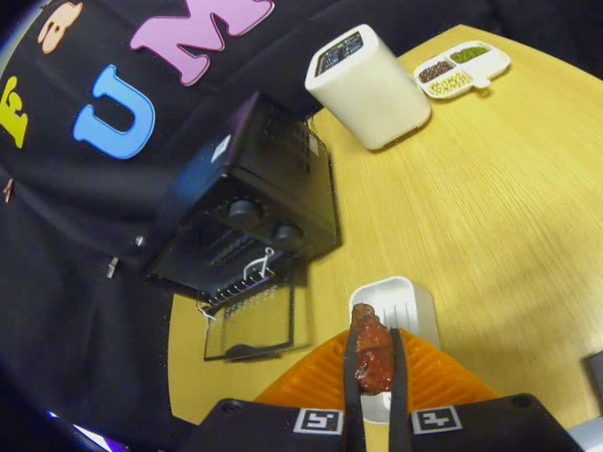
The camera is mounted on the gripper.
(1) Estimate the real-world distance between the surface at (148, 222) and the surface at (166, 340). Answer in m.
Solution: approximately 0.531 m
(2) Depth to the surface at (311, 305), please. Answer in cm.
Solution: approximately 37.2 cm
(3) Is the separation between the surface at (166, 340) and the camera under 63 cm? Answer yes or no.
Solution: no
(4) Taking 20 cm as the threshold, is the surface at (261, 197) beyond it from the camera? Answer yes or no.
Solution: yes
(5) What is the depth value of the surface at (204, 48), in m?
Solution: approximately 0.614 m
